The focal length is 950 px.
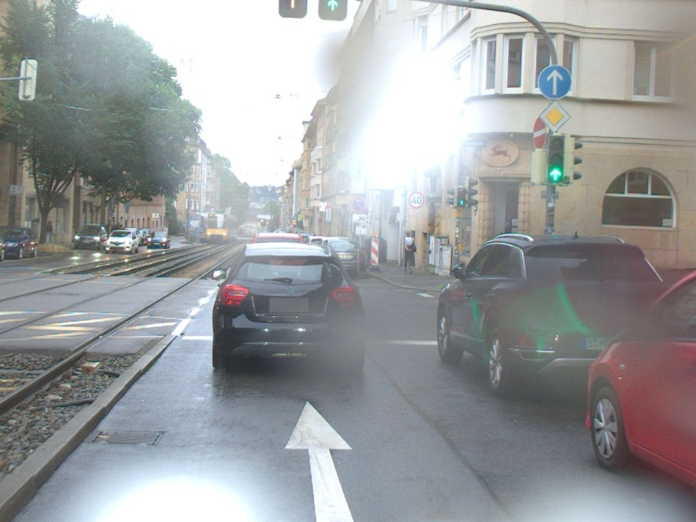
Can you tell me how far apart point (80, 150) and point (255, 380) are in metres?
41.7

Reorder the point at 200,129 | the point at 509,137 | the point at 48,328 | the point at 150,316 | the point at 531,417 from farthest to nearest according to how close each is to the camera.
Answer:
the point at 200,129 → the point at 509,137 → the point at 150,316 → the point at 48,328 → the point at 531,417

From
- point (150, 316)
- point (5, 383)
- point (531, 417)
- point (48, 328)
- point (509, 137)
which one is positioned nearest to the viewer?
point (531, 417)

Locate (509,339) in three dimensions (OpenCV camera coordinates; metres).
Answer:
(1.52, 0.71, 9.07)

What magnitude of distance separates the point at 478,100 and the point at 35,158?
30.7 m

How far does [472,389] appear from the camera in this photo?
963 cm

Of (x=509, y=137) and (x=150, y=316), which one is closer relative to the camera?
(x=150, y=316)

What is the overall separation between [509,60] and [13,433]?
24.4 metres

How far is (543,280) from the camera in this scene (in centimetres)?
906

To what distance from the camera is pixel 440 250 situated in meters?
35.6

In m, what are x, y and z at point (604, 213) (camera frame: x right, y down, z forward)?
(9.25, -1.65, 34.63)

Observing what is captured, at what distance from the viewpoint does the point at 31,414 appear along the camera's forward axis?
830 cm

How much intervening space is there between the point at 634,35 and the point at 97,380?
78.4ft

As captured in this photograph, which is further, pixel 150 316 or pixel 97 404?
pixel 150 316

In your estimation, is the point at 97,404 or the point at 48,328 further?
the point at 48,328

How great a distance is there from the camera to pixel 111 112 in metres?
50.3

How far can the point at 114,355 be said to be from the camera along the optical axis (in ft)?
37.9

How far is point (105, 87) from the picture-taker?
51161mm

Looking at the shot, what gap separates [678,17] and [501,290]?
919 inches

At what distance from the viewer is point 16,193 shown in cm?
5727

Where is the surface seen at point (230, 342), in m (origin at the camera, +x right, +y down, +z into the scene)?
(-1.28, 0.85, 10.30)

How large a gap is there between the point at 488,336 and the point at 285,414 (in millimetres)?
2305

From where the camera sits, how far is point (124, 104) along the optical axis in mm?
52676
